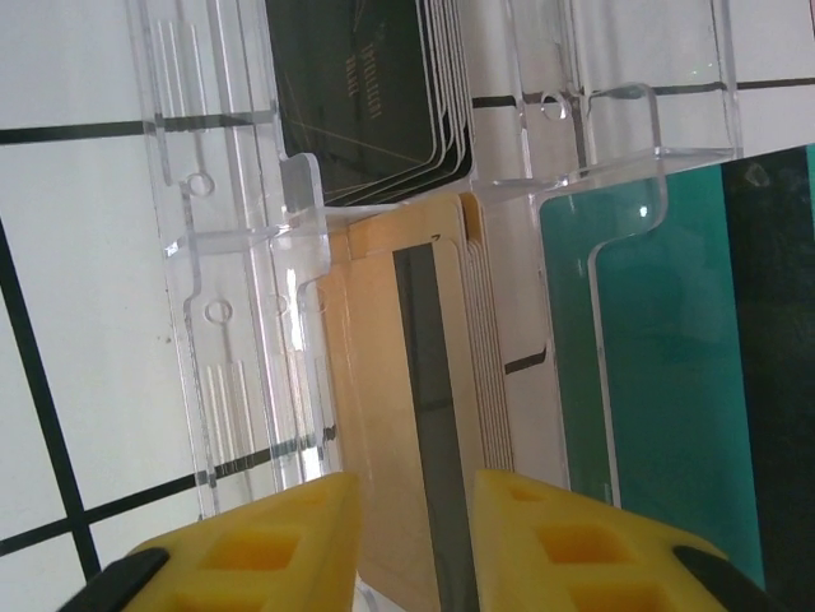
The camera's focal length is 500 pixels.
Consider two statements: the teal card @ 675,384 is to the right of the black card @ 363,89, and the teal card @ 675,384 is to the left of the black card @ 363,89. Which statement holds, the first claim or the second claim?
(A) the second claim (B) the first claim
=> (B)
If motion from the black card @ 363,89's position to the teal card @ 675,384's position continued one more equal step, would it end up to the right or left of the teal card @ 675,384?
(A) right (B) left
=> (A)
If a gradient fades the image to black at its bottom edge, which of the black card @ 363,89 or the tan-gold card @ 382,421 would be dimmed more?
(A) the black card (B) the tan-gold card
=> (B)
